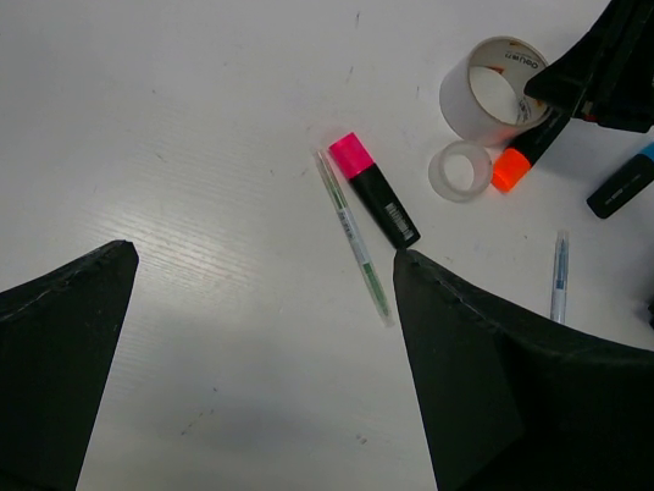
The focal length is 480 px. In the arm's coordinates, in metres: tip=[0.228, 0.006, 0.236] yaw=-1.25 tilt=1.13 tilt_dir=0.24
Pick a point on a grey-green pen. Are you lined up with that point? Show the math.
Grey-green pen: at (322, 164)
Going straight down, the gripper lands at: (221, 294)
Offset right in the picture ≈ 0.079 m
Offset up in the picture ≈ 0.109 m
Picture right, in the arm's axes = (cos(yaw), sin(yaw)) = (cos(-1.25), sin(-1.25)) = (0.315, -0.949)
Picture up, in the arm's axes = (-sin(yaw), cos(yaw)) = (0.949, 0.315)
Move = offset right × picture right + offset up × picture up = 0.079 × (0.315, -0.949) + 0.109 × (0.949, 0.315) = (0.128, -0.041) m
Target = tip + move = (0.228, 0.006) + (0.128, -0.041) = (0.356, -0.035) m
Distance to move = √(0.128² + (-0.041)²) = 0.134 m
Lined up (within 0.02 m)? 0.134 ≥ 0.02, so no
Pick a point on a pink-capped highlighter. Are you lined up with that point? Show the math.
Pink-capped highlighter: at (349, 154)
Going straight down, the gripper lands at: (221, 294)
Offset right in the picture ≈ 0.098 m
Offset up in the picture ≈ 0.113 m
Picture right, in the arm's axes = (cos(yaw), sin(yaw)) = (cos(-1.25), sin(-1.25)) = (0.315, -0.949)
Picture up, in the arm's axes = (-sin(yaw), cos(yaw)) = (0.949, 0.315)
Move = offset right × picture right + offset up × picture up = 0.098 × (0.315, -0.949) + 0.113 × (0.949, 0.315) = (0.138, -0.057) m
Target = tip + move = (0.228, 0.006) + (0.138, -0.057) = (0.366, -0.051) m
Distance to move = √(0.138² + (-0.057)²) = 0.149 m
Lined up (within 0.02 m)? 0.149 ≥ 0.02, so no
